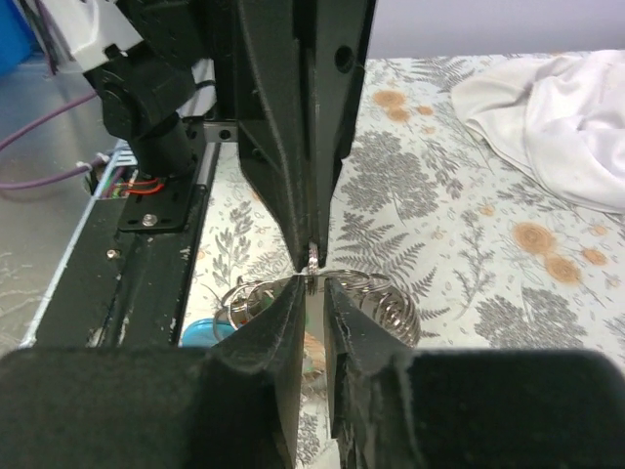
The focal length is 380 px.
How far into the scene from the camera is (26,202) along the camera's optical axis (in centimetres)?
42.8

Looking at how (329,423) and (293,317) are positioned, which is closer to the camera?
(293,317)

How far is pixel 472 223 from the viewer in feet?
1.275

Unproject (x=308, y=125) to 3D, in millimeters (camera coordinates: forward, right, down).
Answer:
(148, -3, -44)

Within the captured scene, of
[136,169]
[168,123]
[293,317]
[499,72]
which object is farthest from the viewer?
[499,72]

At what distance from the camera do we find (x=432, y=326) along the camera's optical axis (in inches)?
12.60

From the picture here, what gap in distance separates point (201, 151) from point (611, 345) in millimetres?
453

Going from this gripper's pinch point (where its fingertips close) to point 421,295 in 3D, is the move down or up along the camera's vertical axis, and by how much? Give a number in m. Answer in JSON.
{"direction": "down", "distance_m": 0.032}

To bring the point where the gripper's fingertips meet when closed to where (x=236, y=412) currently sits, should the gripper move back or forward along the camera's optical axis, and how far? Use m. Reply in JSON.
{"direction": "back", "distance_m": 0.099}

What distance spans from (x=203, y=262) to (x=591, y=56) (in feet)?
1.661

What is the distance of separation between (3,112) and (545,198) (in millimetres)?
720

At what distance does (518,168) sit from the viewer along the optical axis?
17.08 inches

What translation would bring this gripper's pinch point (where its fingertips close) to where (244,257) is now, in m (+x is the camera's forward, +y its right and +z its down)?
(0.223, -0.069, -0.001)

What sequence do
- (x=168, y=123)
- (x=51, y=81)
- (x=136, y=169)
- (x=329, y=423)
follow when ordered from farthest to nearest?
(x=51, y=81), (x=136, y=169), (x=168, y=123), (x=329, y=423)

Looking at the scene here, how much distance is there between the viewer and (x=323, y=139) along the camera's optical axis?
0.146 m

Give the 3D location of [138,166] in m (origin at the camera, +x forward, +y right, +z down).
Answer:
(0.430, -0.201, -0.082)

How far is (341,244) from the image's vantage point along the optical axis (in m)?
0.377

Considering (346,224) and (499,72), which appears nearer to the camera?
(346,224)

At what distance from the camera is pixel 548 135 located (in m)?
0.427

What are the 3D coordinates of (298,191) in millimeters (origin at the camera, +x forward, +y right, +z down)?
(144, -7, -18)

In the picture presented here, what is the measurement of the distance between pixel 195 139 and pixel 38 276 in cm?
22.7

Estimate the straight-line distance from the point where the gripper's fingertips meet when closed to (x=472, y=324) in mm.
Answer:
222

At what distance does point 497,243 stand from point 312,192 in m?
0.288

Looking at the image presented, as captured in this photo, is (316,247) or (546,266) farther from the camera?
(546,266)

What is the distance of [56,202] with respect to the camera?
1.401 feet

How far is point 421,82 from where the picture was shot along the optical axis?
56.0cm

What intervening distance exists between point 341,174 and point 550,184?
0.738ft
